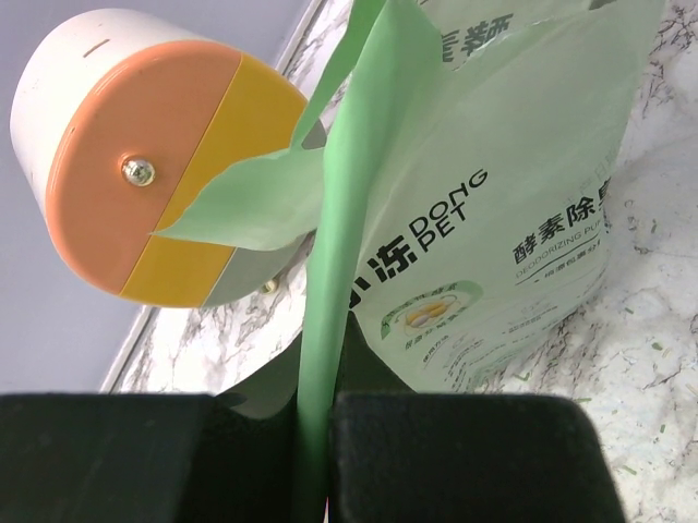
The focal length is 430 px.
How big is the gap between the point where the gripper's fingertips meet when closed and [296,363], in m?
0.055

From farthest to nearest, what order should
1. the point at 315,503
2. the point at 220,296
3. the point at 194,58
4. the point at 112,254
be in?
the point at 220,296 → the point at 112,254 → the point at 194,58 → the point at 315,503

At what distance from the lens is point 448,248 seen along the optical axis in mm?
157

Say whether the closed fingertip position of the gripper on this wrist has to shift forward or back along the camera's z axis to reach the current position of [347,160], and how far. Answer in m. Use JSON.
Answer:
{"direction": "back", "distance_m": 0.057}

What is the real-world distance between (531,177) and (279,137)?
264 millimetres

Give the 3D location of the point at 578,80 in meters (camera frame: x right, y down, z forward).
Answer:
(0.075, -0.062, 0.141)

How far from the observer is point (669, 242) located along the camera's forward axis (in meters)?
0.294

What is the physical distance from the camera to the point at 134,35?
1.011 ft

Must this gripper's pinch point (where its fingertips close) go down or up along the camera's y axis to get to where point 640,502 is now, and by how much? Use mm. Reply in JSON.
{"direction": "down", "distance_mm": 136}

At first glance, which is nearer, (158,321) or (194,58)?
(194,58)

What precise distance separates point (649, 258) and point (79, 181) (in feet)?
1.308

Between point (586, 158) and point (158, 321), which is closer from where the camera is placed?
point (586, 158)

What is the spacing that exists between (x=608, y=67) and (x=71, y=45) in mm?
374

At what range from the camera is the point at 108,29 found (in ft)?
1.073

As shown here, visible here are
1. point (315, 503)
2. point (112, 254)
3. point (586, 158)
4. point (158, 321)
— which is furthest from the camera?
point (158, 321)

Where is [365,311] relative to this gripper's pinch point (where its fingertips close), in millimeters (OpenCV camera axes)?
(12, -2, 11)

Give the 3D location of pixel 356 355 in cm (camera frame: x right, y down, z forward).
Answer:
(0.1, 2.1, 10.0)

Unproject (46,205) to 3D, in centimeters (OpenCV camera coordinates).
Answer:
(-20.9, -4.2, 28.9)

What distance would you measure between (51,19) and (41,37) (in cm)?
2.0

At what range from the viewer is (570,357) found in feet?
1.032

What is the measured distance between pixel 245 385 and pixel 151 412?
53mm

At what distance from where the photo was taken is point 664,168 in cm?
30.3

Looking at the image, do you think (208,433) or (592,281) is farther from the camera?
(592,281)

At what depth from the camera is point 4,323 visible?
0.528m

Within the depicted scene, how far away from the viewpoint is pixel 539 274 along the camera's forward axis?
194mm

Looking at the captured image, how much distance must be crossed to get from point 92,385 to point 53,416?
2.490ft

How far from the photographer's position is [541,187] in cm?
15.7
